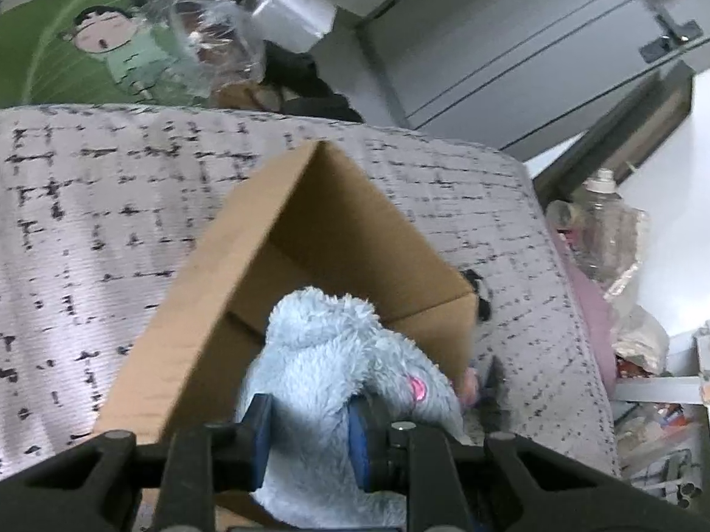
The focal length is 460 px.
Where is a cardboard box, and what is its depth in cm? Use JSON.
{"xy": [309, 219], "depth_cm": 28.9}
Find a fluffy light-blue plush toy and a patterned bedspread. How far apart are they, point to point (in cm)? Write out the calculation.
Fluffy light-blue plush toy: at (326, 351), depth ≈ 15.0 cm
Patterned bedspread: at (5, 252), depth ≈ 19.5 cm
Difference across the image ≈ 16.8 cm
Depth difference = 19.5 - 15.0 = 4.5 cm
Distance = √(difference across the image² + depth difference²) = √(16.8² + 4.5²) = 17.4 cm
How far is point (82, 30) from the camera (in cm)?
76.1
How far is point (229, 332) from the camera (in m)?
0.27
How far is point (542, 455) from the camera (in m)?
0.08
